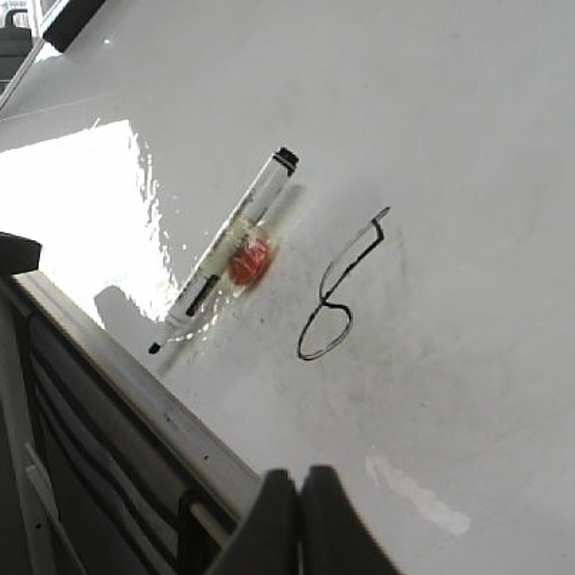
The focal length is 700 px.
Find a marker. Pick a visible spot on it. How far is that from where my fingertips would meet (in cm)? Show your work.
Where the fingertips would meet: pixel (301, 518), depth ≈ 11.7 cm
Marker: pixel (198, 292), depth ≈ 40.8 cm
Forward = object depth - fingertip depth = 40.8 - 11.7 = 29.1 cm
Right of the fingertips ≈ -5.9 cm
Down from the fingertips ≈ -5.3 cm
Total distance = √(forward² + right² + down²) = √(29.1² + (-5.9)² + (-5.3)²) = 30.2 cm
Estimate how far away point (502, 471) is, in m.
0.255
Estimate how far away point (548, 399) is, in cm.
25.4
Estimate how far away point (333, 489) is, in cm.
10.2
